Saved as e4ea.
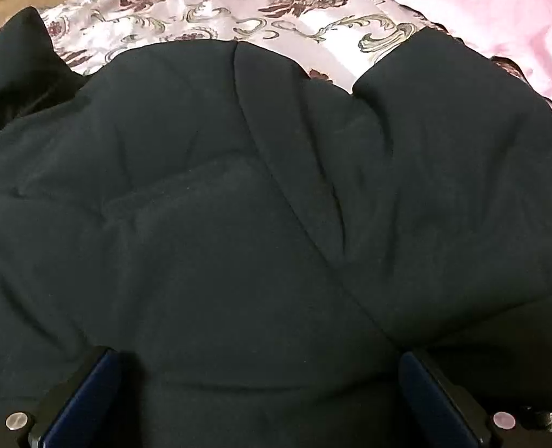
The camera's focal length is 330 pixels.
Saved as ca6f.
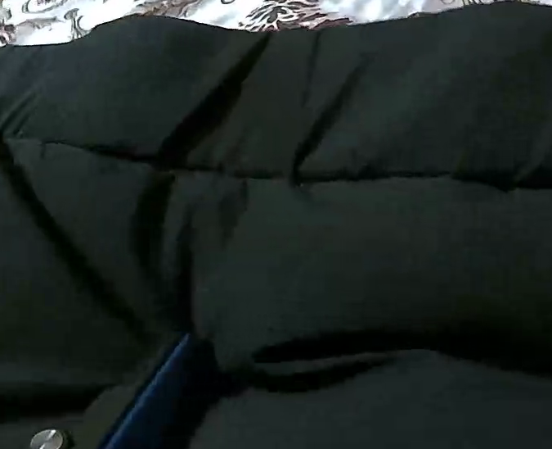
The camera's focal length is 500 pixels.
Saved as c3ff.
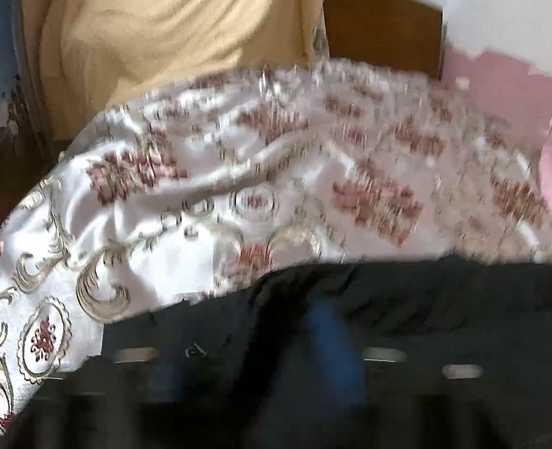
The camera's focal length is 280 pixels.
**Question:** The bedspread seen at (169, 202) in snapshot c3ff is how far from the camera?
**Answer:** 334 millimeters

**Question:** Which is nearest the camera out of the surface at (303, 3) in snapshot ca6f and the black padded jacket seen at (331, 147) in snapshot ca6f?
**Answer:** The black padded jacket seen at (331, 147) in snapshot ca6f

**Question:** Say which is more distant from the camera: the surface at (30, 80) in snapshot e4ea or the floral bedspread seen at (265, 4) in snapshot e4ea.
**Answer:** The floral bedspread seen at (265, 4) in snapshot e4ea

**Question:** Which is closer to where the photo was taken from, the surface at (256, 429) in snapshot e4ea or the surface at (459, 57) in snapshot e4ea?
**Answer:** The surface at (256, 429) in snapshot e4ea

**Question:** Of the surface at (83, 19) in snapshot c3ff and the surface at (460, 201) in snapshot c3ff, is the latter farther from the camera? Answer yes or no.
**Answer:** No

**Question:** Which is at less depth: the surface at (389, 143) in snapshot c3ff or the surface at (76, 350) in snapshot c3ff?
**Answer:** The surface at (76, 350) in snapshot c3ff

